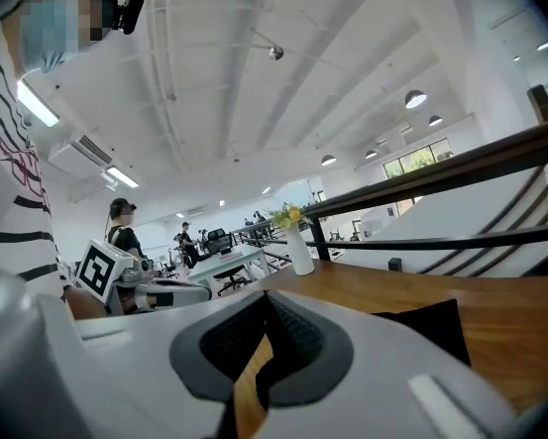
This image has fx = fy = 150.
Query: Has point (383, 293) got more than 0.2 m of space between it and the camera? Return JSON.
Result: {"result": true}
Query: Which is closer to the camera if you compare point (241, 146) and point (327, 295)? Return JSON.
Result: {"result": "point (327, 295)"}
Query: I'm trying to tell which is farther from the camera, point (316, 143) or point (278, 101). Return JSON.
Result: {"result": "point (316, 143)"}
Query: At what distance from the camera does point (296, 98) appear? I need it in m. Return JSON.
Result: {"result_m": 3.03}
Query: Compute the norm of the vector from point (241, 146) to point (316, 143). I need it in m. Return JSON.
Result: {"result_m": 2.70}
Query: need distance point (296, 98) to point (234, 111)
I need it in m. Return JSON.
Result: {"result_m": 1.52}
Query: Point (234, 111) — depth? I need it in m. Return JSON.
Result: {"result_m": 2.96}
